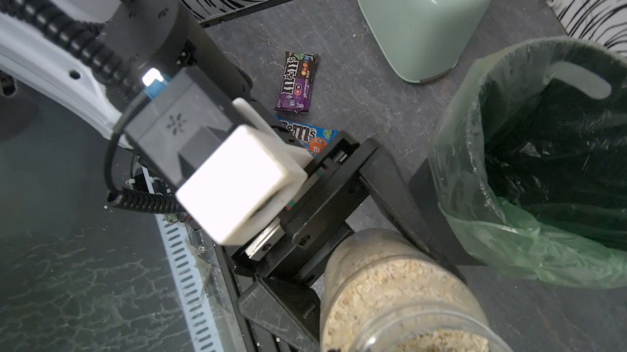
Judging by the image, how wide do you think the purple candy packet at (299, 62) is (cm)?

Approx. 5.3 cm.

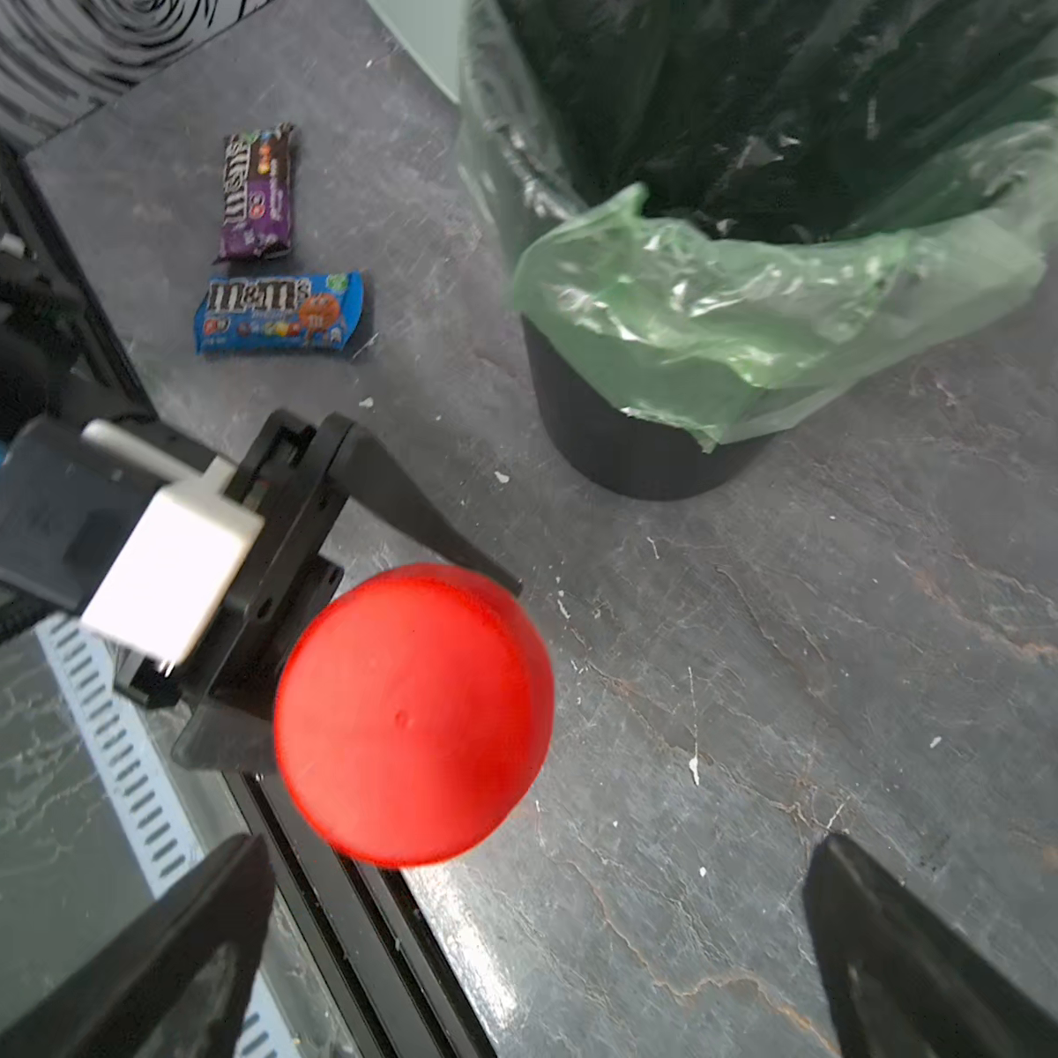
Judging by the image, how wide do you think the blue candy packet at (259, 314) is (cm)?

Approx. 5.4 cm.

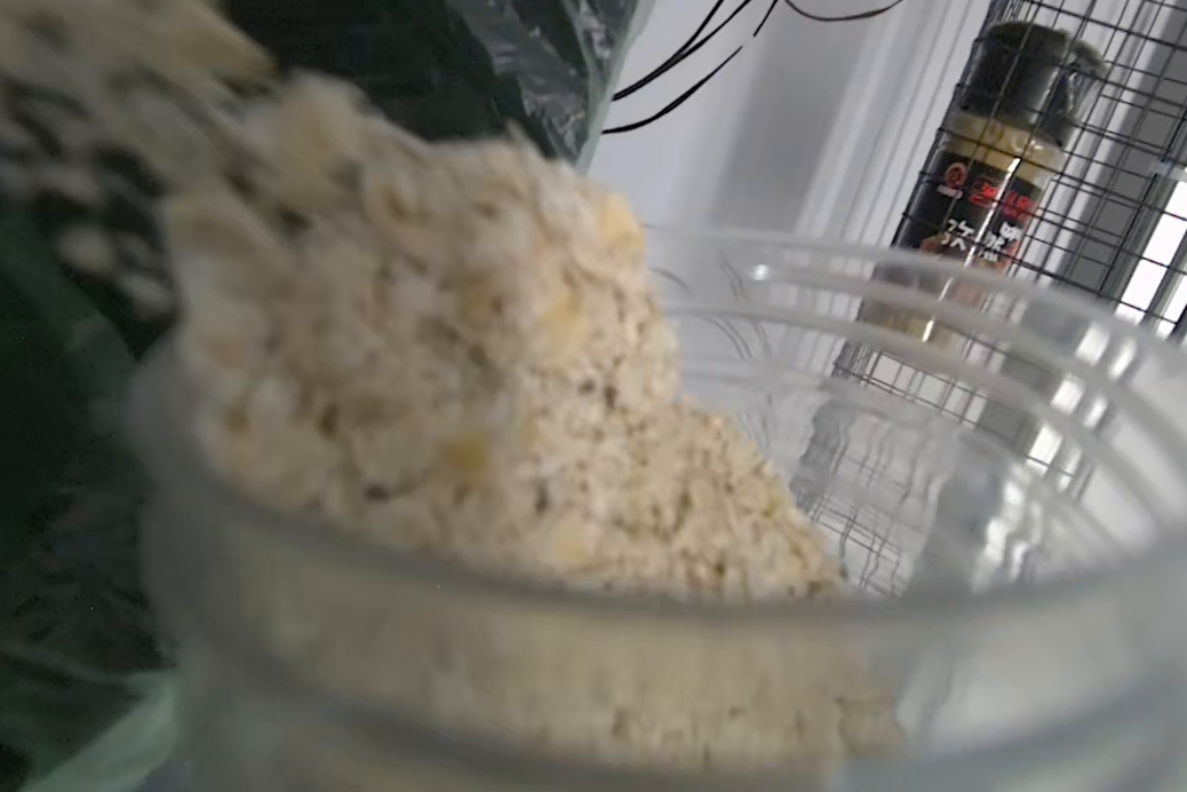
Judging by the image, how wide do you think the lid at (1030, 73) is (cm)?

Approx. 3.7 cm.

